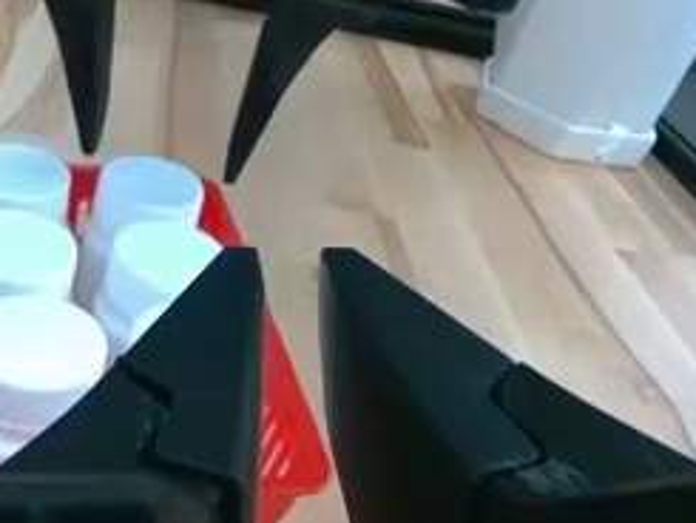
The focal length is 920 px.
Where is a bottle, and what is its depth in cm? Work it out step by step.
Pixel: (160, 257)
Edge pixels: (98, 320), (187, 225)
Size in pixels = sqrt((187 - 98)^2 + (320 - 225)^2) = 130 px
Real size ≈ 3.5 cm
Distance from the camera = focal length * real size / size in pixels = 920 * 3.5 / 130 = 24.8 cm
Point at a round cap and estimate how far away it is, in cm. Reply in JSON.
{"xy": [35, 342], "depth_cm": 23.1}
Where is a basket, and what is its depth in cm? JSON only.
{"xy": [288, 481], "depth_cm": 23.4}
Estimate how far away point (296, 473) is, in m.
0.237
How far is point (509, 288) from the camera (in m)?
0.455
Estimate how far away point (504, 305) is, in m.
0.440
